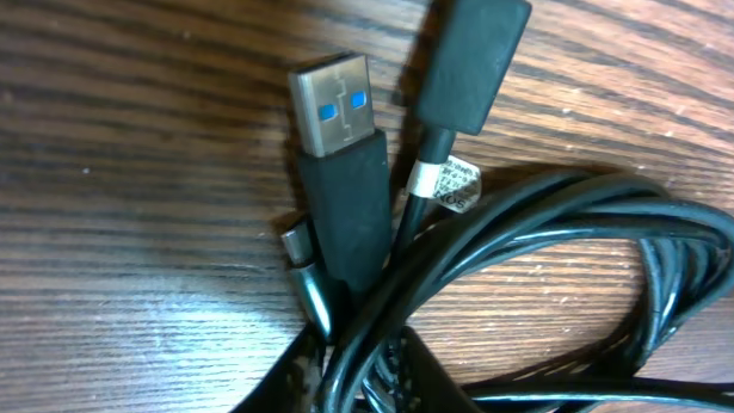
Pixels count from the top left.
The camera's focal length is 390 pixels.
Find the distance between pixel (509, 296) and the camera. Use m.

0.110 m.

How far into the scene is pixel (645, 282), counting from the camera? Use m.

Pixel (645, 282) sits about 0.123 m away.

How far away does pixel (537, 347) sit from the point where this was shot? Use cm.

Close to 13.0 cm.

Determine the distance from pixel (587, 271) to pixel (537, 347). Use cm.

That's roughly 3.4 cm.

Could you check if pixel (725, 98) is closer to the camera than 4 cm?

no

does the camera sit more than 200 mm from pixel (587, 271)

no

